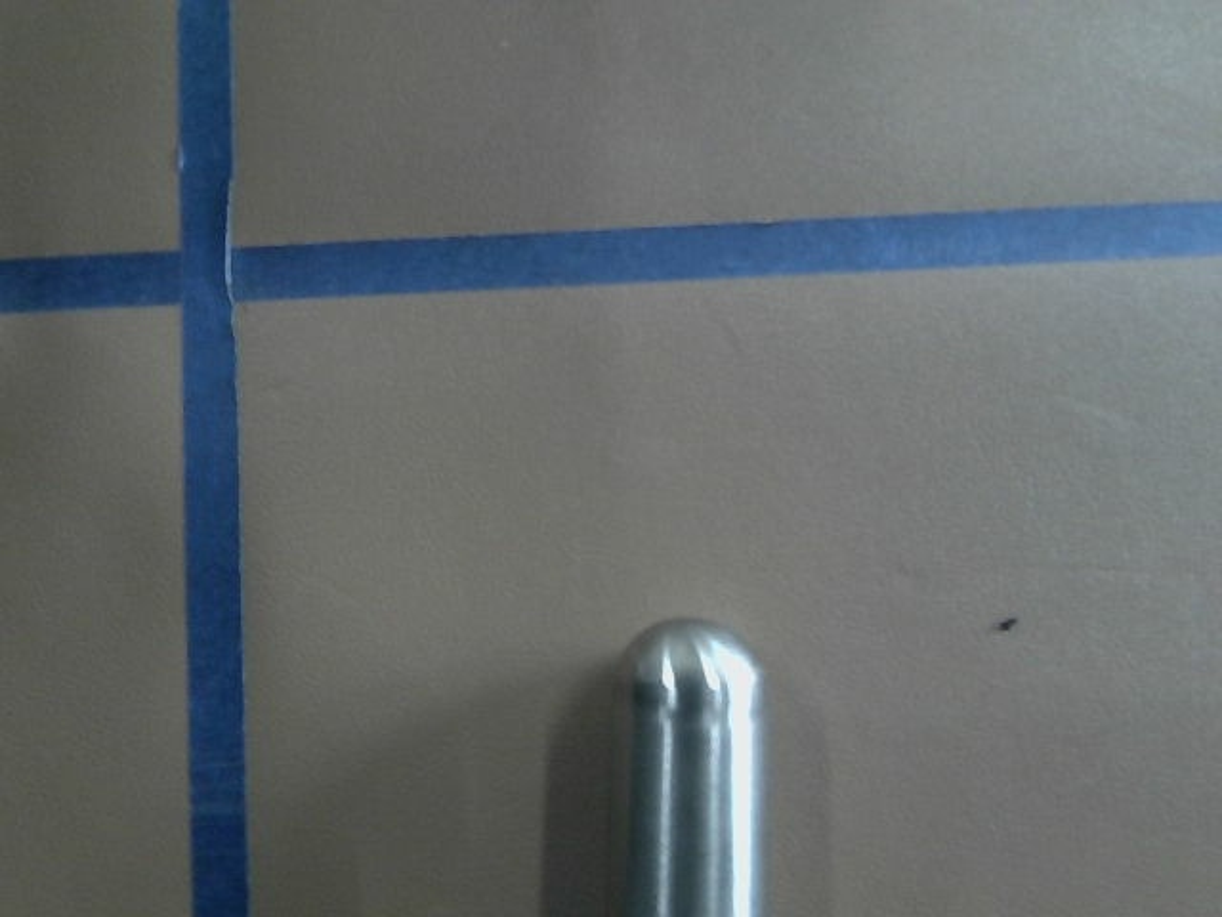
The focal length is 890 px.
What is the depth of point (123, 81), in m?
0.16
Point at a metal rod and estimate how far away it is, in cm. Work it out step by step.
Pixel: (690, 782)
Endpoints: (619, 768), (762, 768)
Size in the image = 762 - 619 = 143 px
True size ~ 2.2 cm
Depth = focal length * true size / size in the image = 890 * 2.2 / 143 = 13.7 cm
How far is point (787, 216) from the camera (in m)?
0.16
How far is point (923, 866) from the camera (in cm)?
14.9
